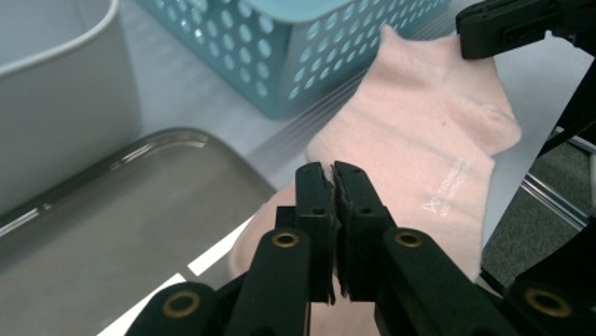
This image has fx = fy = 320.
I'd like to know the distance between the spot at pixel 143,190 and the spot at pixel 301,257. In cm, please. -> approx 13.4 centimeters
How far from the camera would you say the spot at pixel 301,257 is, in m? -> It's roughly 0.065 meters from the lens.
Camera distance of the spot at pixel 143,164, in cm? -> Close to 17.8 centimeters.
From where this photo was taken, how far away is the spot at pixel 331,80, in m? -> Somewhere near 0.235 meters.
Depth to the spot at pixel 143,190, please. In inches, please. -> It's 6.7 inches away.
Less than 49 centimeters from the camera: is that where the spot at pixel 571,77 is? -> yes
